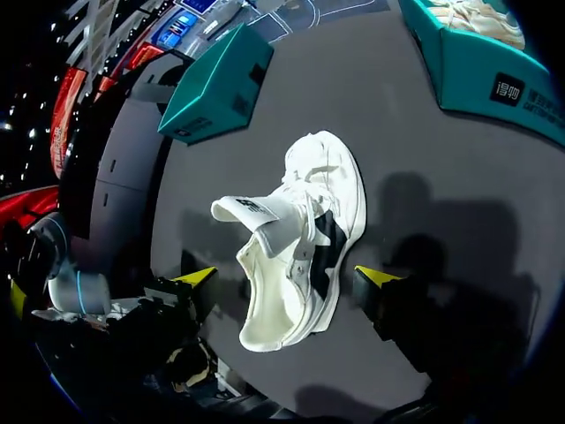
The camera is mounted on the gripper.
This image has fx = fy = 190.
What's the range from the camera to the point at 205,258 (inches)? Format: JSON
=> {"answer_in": 17.0}
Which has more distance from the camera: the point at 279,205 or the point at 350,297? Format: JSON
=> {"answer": "point at 350,297"}
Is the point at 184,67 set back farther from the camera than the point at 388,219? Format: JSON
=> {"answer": true}
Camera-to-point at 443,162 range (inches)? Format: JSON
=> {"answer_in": 6.9}
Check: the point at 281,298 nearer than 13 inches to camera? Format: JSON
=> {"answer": true}
